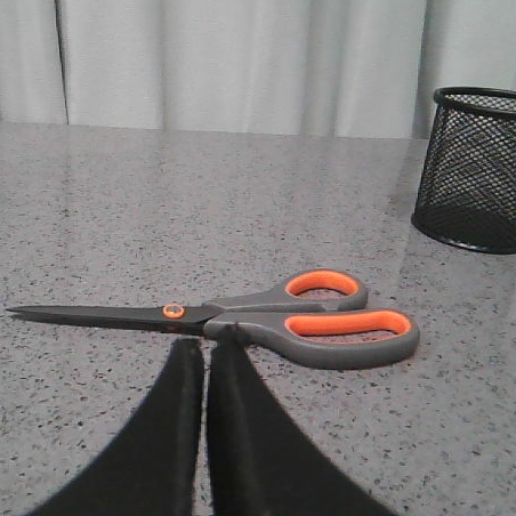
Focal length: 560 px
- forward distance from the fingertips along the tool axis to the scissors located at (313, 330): 14.2 centimetres.
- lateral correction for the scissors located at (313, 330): Right.
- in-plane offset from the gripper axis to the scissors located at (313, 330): Right: 5.4 centimetres, down: 7.6 centimetres.
